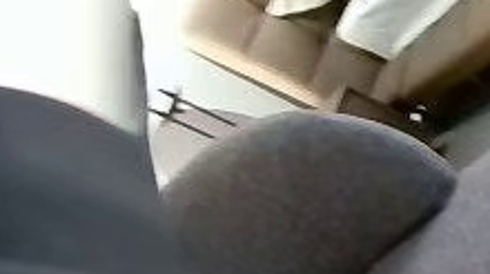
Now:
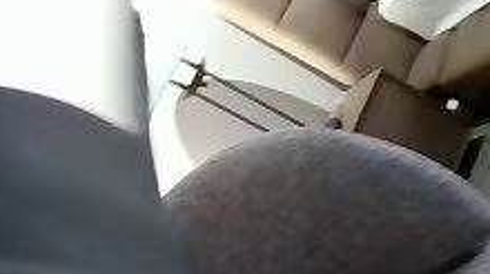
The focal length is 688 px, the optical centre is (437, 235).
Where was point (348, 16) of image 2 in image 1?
[311, 43]
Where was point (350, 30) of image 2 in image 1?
[314, 55]
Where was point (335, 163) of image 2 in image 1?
[312, 138]
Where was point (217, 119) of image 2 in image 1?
[193, 144]
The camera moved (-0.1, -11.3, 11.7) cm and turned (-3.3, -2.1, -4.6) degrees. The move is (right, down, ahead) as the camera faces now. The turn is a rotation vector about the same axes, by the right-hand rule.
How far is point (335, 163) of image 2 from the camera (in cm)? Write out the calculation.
Match in image 1: (312, 138)
Lens distortion: small
Without the rotation = (312, 138) rotated by (3.3, 2.1, 4.6) degrees = (347, 89)
Shift in y = 89 − 163 = -74 px
Pixels from centre = 89 − 235 = -146 px
Depth = (focal length × move down − pixels from centre × move ahead) / shift = (688 × (-11.3) − (-146) × 11.7) / (-74) = (-7774.4 − (-1708.2)) / (-74) = -6066.2 / (-74) = 82.0 cm
